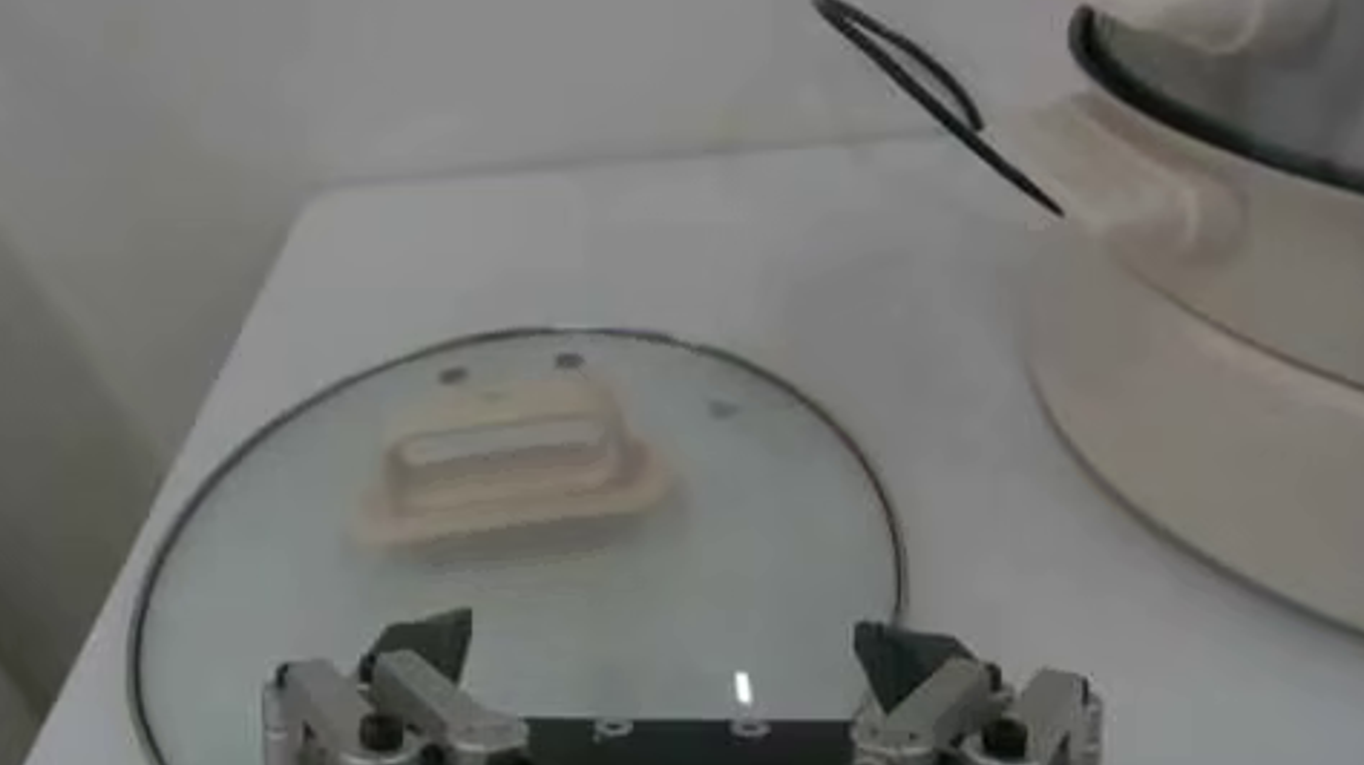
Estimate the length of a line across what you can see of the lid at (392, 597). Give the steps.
Real size ~ 28.5 cm
Opposite edges: (130, 669), (869, 469)
Size in the image = sqrt((869 - 130)**2 + (669 - 469)**2) = 766 px
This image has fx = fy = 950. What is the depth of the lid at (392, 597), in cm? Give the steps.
Depth = focal length * real size / size in the image = 950 * 28.5 / 766 = 35.3 cm
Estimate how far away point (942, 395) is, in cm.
42.2
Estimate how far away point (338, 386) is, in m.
0.448
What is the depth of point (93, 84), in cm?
58.1
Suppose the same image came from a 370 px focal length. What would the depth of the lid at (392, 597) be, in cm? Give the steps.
Depth = focal length * real size / size in the image = 370 * 28.5 / 766 = 13.8 cm
